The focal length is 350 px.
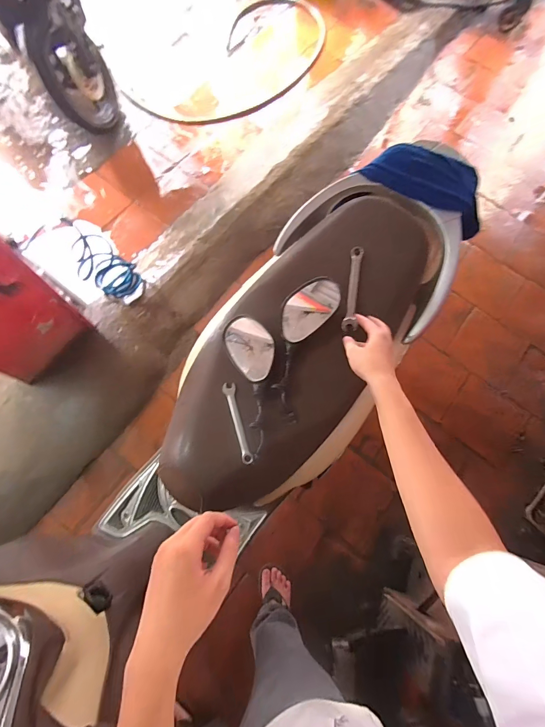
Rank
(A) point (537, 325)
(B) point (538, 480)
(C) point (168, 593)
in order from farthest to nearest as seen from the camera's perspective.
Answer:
1. (A) point (537, 325)
2. (B) point (538, 480)
3. (C) point (168, 593)

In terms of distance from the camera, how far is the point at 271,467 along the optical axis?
67.0cm

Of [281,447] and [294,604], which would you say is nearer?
[281,447]

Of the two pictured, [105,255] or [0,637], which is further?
[105,255]

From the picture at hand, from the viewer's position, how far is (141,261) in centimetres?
161.9

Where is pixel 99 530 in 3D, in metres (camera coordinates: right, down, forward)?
(-0.510, 0.495, 1.024)

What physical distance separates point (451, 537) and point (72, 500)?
53.09 inches

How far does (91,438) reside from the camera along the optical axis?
138.2 cm

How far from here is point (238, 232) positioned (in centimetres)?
161.2

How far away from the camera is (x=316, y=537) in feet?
4.341

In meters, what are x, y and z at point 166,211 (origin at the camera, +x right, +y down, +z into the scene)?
(-0.618, -0.879, 2.040)

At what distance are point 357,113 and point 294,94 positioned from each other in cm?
49.0

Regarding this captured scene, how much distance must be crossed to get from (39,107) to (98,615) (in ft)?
8.130

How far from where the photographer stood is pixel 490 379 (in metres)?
1.552

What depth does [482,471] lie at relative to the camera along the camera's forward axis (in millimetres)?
1354

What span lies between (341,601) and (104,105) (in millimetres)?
2425

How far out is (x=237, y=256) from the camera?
1.605 metres

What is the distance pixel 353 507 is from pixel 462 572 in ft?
3.367

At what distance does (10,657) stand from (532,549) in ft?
5.193

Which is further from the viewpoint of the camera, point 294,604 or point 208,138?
point 208,138

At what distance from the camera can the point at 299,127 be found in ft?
6.595

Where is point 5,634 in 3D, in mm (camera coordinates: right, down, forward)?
(-283, 287, 366)

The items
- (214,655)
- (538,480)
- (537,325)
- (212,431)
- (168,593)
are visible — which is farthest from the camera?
(537,325)
